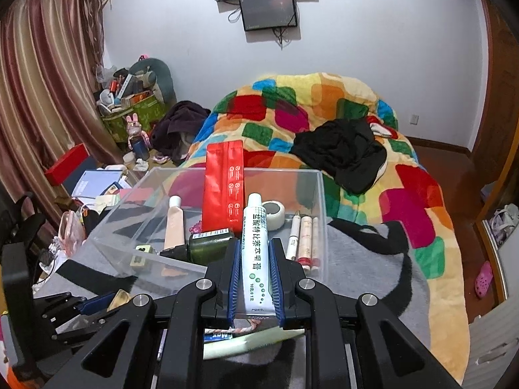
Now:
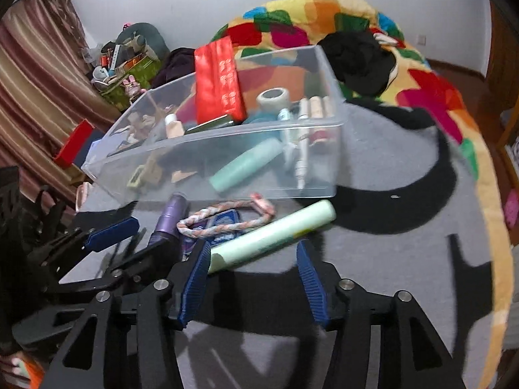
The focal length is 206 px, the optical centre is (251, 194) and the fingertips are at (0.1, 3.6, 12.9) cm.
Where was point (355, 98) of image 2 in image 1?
[341, 214]
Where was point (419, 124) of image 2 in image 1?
[390, 250]
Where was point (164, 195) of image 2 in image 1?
[166, 282]
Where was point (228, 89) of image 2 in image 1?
[234, 199]
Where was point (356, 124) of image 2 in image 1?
[337, 250]
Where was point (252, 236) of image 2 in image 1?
[243, 340]
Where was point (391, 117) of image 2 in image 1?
[368, 244]
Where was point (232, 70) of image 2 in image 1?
[240, 180]
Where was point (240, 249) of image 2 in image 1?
[231, 348]
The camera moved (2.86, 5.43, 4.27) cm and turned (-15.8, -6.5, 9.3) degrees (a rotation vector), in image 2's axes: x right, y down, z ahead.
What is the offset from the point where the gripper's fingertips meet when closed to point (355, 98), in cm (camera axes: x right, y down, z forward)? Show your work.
In image 1: (341, 214)
Lens distortion: too large to triangulate
Estimated depth ≈ 19.3 cm
Right of the camera ≈ 11.8 cm
Down from the camera ≈ -10.9 cm
Offset = (right, down, depth) - fingertips = (11.8, -10.9, 19.3) - (0.1, 3.6, 12.9) = (11.7, -14.5, 6.4) cm
If I closed now, would that point be between the fingertips? no
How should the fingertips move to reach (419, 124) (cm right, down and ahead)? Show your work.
In image 1: (390, 250)
Lens distortion: too large to triangulate
Estimated depth ≈ 14.8 cm
Right of the camera ≈ 17.1 cm
Down from the camera ≈ -7.2 cm
Offset = (right, down, depth) - fingertips = (17.1, -7.2, 14.8) - (0.1, 3.6, 12.9) = (17.0, -10.8, 1.9) cm
If I closed now, would that point be between the fingertips? no
